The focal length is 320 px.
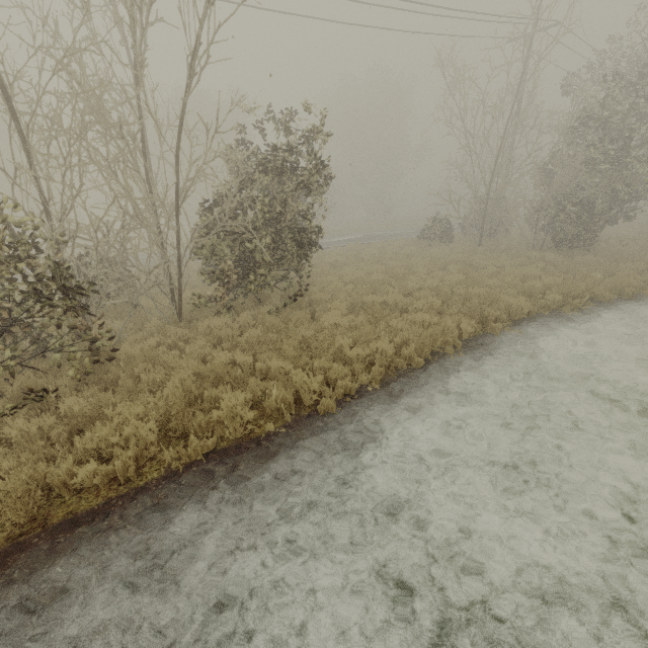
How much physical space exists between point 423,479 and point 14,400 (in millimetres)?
6683

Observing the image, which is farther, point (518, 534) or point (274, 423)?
point (274, 423)

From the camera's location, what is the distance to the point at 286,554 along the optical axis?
3.49m

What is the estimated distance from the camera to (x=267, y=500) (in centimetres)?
404

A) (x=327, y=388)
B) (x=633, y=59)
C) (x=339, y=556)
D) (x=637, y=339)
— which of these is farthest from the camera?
(x=633, y=59)

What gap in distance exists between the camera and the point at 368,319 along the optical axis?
876 cm

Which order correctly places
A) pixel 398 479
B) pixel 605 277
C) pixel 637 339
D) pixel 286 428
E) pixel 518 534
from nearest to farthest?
pixel 518 534, pixel 398 479, pixel 286 428, pixel 637 339, pixel 605 277

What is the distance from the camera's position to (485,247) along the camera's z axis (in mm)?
18984

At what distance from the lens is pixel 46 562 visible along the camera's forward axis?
3375 mm

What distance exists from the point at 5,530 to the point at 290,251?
7882 millimetres

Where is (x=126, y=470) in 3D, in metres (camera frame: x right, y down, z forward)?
(-2.64, 1.95, 4.32)

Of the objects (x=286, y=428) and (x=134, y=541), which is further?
(x=286, y=428)

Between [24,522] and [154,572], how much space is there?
5.93 feet

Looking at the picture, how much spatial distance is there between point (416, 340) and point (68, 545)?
6529 millimetres

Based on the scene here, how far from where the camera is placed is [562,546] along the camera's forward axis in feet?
11.8

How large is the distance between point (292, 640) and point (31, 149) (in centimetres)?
830

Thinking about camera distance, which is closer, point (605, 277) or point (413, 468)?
point (413, 468)

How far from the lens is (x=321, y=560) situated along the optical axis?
3.42m

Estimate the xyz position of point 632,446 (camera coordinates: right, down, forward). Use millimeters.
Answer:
(4691, 1856, 4930)

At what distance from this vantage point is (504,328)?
856 cm
